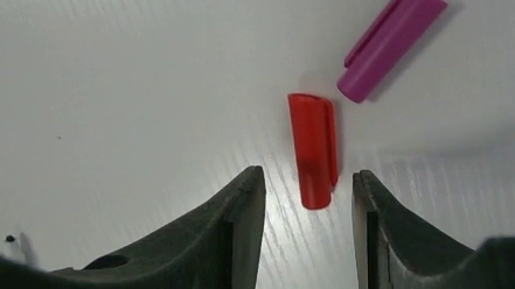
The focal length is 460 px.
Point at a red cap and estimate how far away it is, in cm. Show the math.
Pixel: (313, 118)
Edges: (296, 152), (335, 147)
Apparent size = sqrt((335 - 296)^2 + (152 - 147)^2) = 39 px
Actual size: about 1.4 cm
Depth = focal length * actual size / apparent size = 460 * 1.4 / 39 = 16.5 cm
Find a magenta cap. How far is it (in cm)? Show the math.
Pixel: (412, 11)
Edges: (370, 27), (402, 55)
Apparent size = sqrt((402 - 370)^2 + (55 - 27)^2) = 43 px
Actual size: about 1.3 cm
Depth = focal length * actual size / apparent size = 460 * 1.3 / 43 = 13.9 cm
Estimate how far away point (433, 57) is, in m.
0.150
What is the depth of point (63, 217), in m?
0.191
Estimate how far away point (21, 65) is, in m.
0.172
